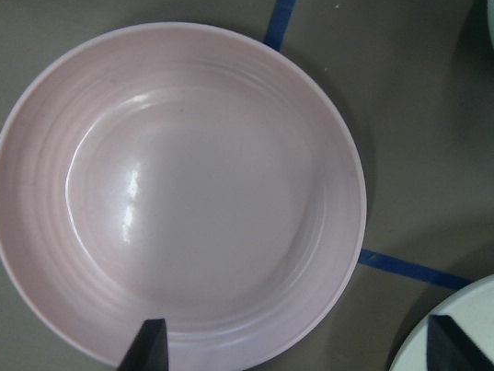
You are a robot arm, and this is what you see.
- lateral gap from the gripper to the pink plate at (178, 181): 58 mm left
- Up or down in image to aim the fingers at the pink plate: up
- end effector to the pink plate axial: 80 mm
